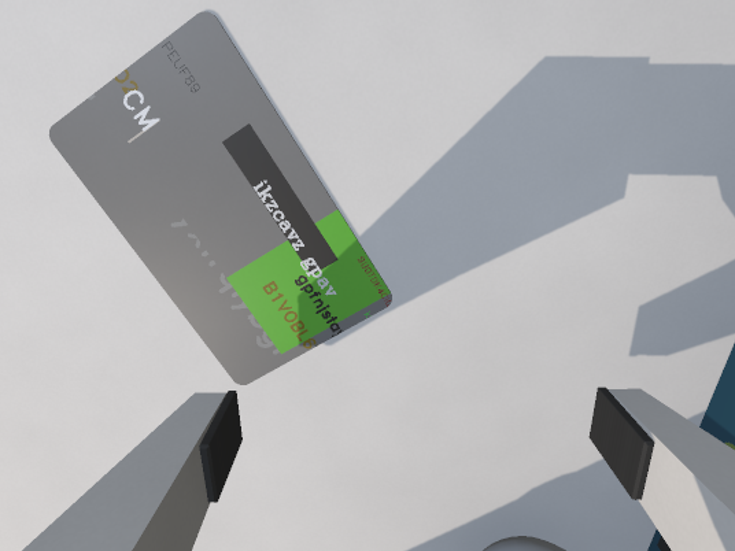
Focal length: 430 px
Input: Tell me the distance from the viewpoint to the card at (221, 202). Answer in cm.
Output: Approximately 11.1 centimeters
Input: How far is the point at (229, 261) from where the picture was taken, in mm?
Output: Approximately 116 millimeters
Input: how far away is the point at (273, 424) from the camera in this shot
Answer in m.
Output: Approximately 0.132 meters
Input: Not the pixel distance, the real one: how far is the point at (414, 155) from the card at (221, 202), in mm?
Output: Approximately 52 millimeters
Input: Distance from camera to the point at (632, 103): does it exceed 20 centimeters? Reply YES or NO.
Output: NO
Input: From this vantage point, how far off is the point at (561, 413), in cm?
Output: Approximately 12.6 centimeters
